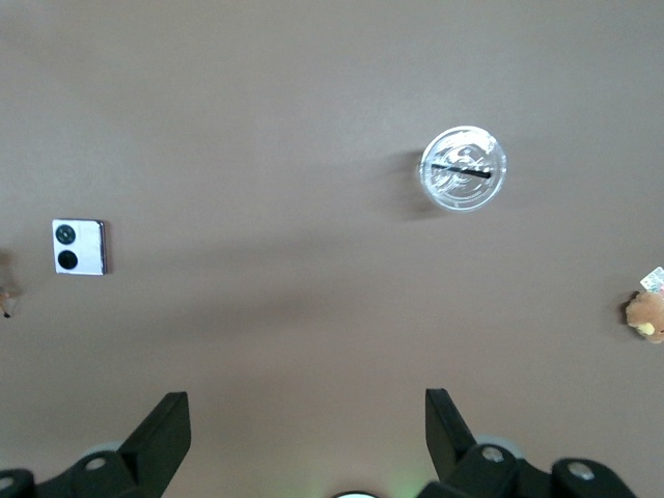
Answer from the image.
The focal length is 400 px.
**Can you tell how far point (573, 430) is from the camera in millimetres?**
668 mm

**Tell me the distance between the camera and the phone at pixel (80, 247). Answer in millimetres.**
617 mm

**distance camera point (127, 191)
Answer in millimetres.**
615 mm

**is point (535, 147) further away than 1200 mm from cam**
no

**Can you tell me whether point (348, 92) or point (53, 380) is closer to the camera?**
point (348, 92)

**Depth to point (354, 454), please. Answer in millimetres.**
687 mm

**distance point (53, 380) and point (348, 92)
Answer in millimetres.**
678 mm

